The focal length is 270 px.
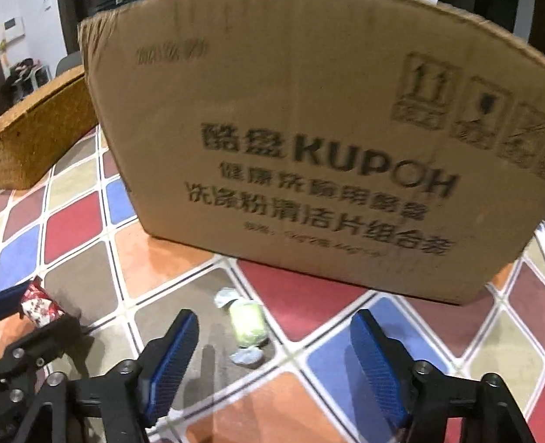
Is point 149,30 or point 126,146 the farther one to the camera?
point 126,146

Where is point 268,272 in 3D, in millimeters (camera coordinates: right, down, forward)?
(-2, 32, 168)

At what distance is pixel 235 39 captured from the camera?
0.239ft

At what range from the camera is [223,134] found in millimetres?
102

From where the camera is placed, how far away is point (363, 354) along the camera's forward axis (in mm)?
93

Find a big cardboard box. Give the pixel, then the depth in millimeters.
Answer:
[336,149], 94 millimeters

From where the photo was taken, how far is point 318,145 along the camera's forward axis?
0.095 metres

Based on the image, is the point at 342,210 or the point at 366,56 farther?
the point at 342,210

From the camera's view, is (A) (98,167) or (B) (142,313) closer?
(B) (142,313)

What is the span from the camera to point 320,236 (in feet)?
0.432

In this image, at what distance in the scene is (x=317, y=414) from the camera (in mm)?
109

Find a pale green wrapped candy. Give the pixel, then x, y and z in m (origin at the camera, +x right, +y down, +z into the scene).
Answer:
[247,323], at (-0.013, 0.053, 0.134)

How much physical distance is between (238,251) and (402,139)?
4.51 inches

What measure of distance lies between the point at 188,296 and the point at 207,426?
0.079 metres

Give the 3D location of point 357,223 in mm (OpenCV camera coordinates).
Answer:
(38, 1, 118)

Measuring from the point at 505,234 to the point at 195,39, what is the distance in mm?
152

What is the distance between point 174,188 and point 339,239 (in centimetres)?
8.9

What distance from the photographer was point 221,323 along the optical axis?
144 millimetres

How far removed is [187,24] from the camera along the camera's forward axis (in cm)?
7.1
